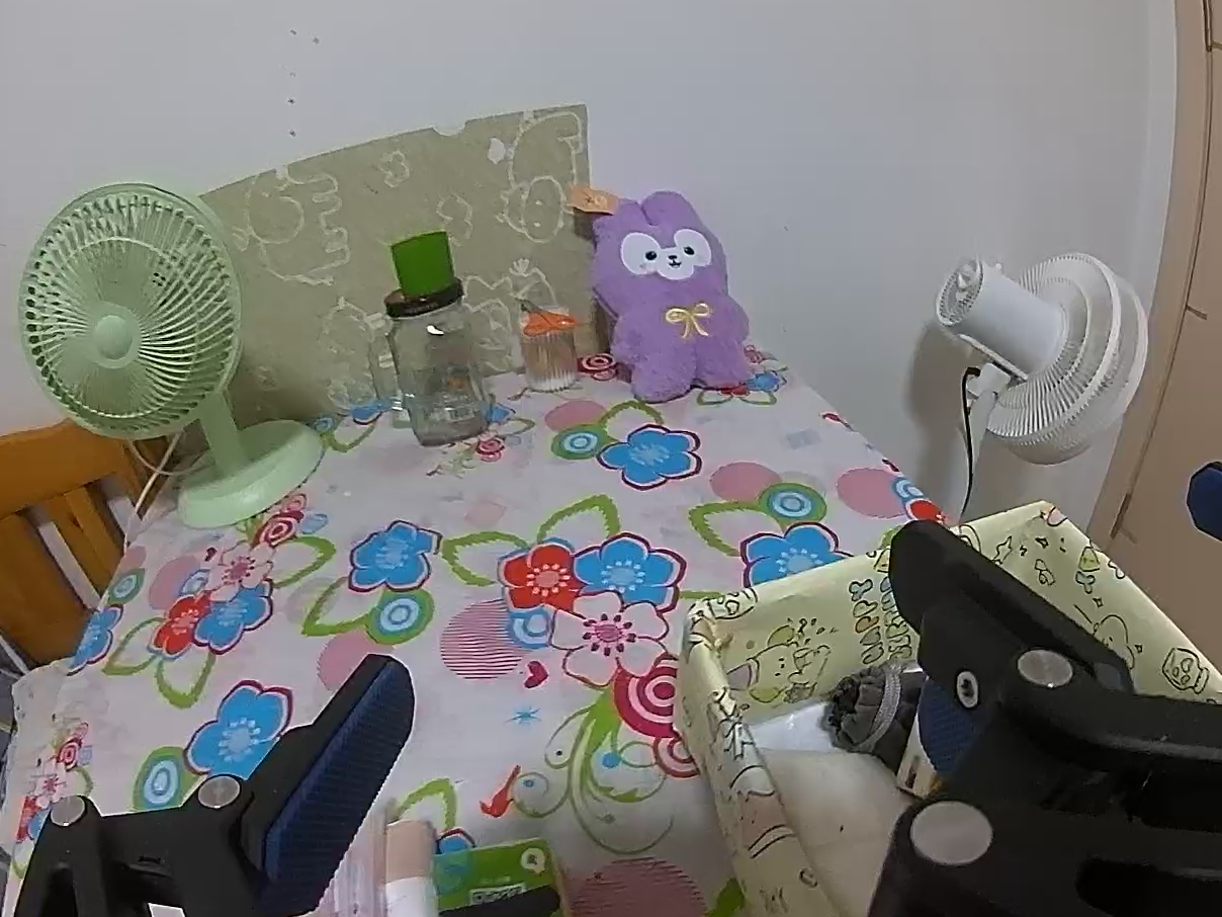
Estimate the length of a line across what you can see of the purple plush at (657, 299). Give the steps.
Real size ≈ 11.7 cm
Edge pixels: (611, 313), (726, 280)
Size in pixels = √((726 - 611)² + (313 - 280)²) = 120 px
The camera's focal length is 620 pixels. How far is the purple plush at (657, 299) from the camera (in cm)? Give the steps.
Distance = focal length · real size / size in pixels = 620 · 11.7 / 120 = 60.5 cm
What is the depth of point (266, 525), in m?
0.46
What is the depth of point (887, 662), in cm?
27.9
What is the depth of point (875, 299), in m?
0.77
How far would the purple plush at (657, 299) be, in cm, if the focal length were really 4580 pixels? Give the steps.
Distance = focal length · real size / size in pixels = 4580 · 11.7 / 120 = 446.6 cm
